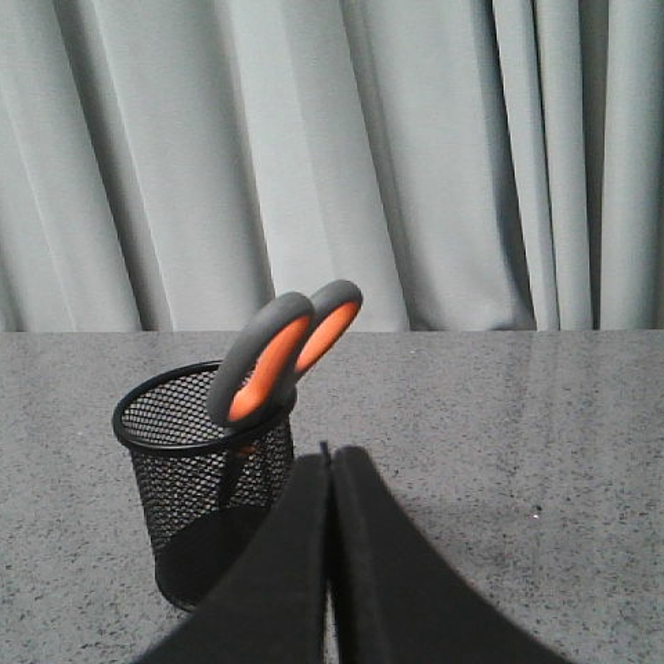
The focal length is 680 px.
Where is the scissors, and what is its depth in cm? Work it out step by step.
Location: (289, 335)
Endpoints: (218, 423), (333, 281)
Apparent size = √((333 − 218)² + (423 − 281)²) = 183 px
Real size ≈ 7.5 cm
Depth = focal length × real size / apparent size = 680 × 7.5 / 183 = 27.9 cm
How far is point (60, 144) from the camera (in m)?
0.656
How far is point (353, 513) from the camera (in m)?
0.089
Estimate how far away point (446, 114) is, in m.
0.598
